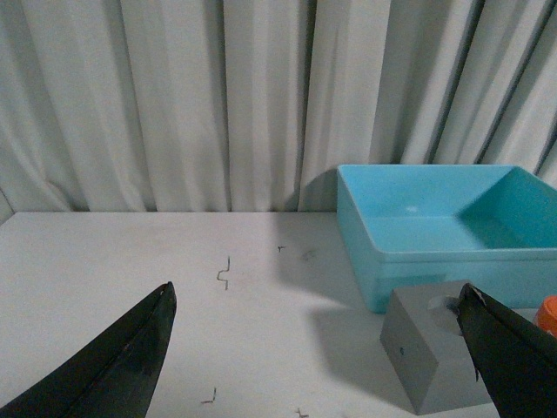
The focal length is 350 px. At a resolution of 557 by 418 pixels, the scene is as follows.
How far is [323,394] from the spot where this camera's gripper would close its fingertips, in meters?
0.29

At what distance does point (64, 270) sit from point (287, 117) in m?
0.39

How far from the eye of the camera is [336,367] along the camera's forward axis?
36.7 centimetres

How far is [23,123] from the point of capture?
1.699ft

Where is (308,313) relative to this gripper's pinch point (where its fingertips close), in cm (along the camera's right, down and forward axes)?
(2.9, 10.2, 33.1)

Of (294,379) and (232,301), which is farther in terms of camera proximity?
(232,301)

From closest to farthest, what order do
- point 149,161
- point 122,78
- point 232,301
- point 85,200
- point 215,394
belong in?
point 215,394 → point 232,301 → point 122,78 → point 149,161 → point 85,200

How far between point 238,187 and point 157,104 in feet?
0.60

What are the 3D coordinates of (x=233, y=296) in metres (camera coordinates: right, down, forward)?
(-0.059, 0.108, 0.456)

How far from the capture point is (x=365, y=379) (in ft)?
1.17

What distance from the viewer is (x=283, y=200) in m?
0.62

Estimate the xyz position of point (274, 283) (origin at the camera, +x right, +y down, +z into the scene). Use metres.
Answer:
(-0.005, 0.095, 0.478)

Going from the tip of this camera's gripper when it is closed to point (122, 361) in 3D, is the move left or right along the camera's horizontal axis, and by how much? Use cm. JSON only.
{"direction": "left", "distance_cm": 4.1}

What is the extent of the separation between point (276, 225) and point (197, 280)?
17.7cm

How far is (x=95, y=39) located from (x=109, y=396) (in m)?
0.52

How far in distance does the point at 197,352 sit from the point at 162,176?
308 millimetres

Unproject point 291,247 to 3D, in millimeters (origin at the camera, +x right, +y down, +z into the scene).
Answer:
(20, 52, 544)

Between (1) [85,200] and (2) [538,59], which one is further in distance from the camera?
(1) [85,200]

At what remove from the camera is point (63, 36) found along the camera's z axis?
44.8 centimetres

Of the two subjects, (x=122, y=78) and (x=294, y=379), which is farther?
(x=122, y=78)

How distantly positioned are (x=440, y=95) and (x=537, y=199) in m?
0.22

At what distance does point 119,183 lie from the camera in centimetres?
57.6

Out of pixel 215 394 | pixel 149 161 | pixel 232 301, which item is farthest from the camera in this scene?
pixel 149 161

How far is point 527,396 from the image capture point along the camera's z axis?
76 millimetres

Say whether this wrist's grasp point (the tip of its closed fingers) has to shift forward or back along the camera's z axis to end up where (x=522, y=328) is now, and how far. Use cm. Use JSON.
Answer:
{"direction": "back", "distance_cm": 2.3}

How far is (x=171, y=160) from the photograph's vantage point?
559mm

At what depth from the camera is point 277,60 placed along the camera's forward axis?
48.5cm
